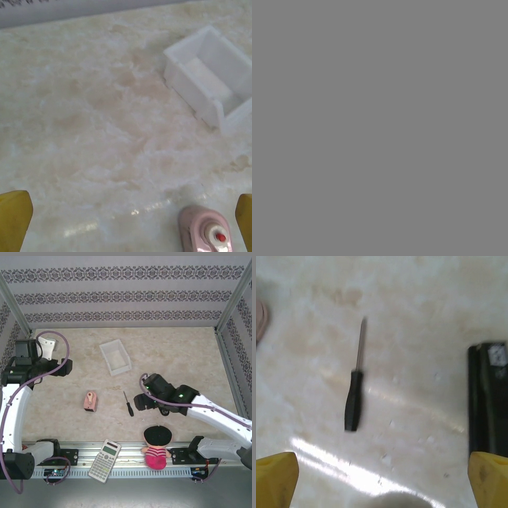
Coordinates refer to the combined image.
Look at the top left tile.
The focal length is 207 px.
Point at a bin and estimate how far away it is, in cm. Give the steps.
Pixel: (194, 92)
Edge pixels: (180, 41), (248, 114)
Span in the image = sqrt((248 - 180)**2 + (114 - 41)**2) = 100 px
True span ~ 18.7 cm
Distance from the camera = focal length * true span / span in the image = 207 * 18.7 / 100 = 38.7 cm
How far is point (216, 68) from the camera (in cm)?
44.3
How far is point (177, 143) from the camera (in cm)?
39.2
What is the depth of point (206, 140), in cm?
39.7
